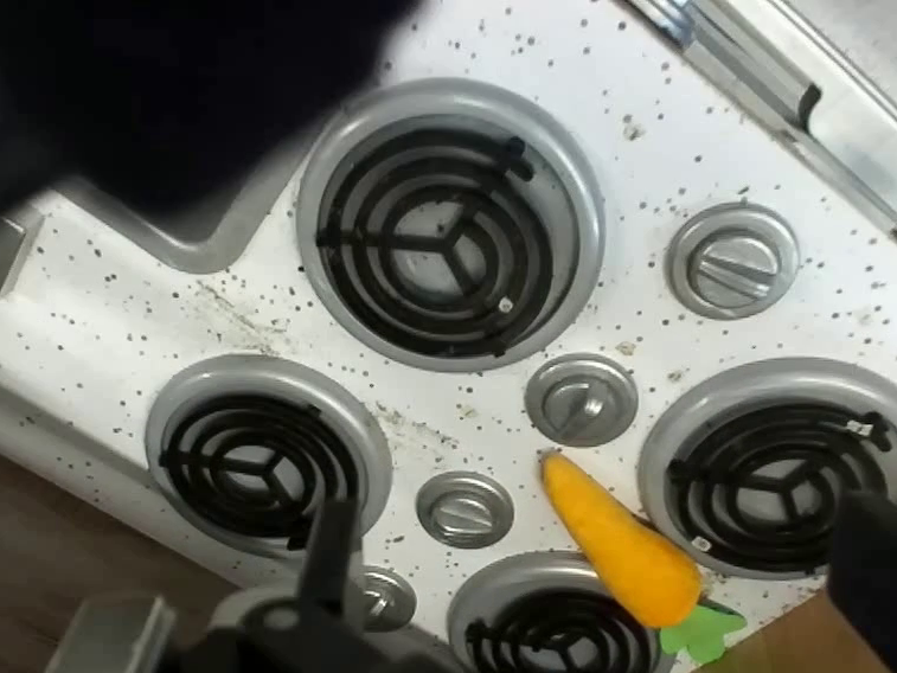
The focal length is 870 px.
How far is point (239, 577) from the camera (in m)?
0.531
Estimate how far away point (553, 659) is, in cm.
51.6
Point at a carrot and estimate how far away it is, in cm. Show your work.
Position in the image: (621, 545)
Endpoints: (602, 582), (655, 531)
Size in the image = √((655 − 602)² + (582 − 531)²) = 74 px
True size ≈ 3.8 cm
Distance = focal length × true size ÷ size in the image = 870 × 3.8 ÷ 74 = 44.7 cm
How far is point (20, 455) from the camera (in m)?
0.491
